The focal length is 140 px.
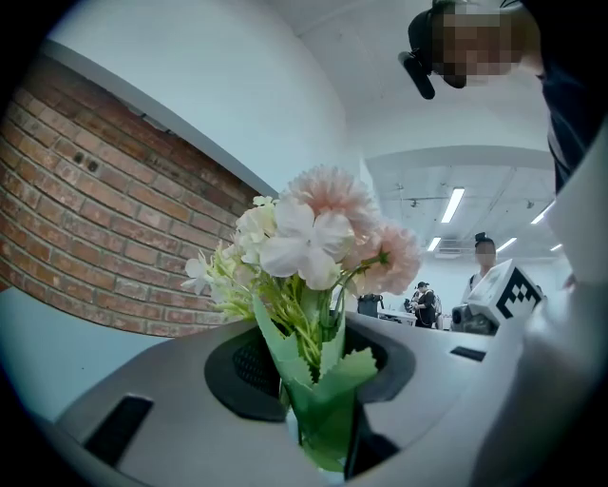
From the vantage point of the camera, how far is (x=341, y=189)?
0.267 ft

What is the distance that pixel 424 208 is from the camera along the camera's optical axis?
2.746m

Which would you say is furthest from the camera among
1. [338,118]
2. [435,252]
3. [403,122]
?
[435,252]

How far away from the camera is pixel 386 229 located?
0.087m

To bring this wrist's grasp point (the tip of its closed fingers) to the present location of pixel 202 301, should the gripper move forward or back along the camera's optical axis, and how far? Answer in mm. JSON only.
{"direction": "forward", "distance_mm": 348}

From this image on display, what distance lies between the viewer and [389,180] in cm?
233.5

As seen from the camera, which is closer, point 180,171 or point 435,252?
point 180,171

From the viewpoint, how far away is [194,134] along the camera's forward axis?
1.074ft

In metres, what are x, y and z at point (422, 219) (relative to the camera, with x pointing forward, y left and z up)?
(3.108, -2.996, 0.557)

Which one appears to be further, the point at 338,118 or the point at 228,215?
the point at 338,118

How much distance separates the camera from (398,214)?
10.501 ft

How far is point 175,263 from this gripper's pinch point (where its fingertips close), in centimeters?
53.6

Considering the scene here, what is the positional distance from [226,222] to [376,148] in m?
1.290

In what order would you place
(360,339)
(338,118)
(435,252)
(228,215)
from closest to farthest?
(360,339)
(228,215)
(338,118)
(435,252)

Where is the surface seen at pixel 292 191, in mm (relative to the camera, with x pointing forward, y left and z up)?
(86, 9, 30)

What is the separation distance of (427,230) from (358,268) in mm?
4902

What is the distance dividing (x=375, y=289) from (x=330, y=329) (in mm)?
41

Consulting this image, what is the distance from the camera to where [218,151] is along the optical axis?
0.403m

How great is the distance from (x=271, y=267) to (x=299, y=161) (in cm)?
77.6

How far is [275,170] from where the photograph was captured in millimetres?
578

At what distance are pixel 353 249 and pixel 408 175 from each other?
2.935 meters

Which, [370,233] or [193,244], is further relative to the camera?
[193,244]

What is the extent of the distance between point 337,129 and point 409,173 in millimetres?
1759

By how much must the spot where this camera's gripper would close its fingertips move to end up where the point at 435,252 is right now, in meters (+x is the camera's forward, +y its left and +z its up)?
(3.906, -4.503, -0.358)

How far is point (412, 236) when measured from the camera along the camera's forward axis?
82 mm

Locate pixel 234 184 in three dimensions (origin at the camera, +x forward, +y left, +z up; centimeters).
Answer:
(56.8, 31.6, 24.9)

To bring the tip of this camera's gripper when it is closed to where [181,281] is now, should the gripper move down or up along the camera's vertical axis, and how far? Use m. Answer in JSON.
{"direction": "down", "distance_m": 0.089}
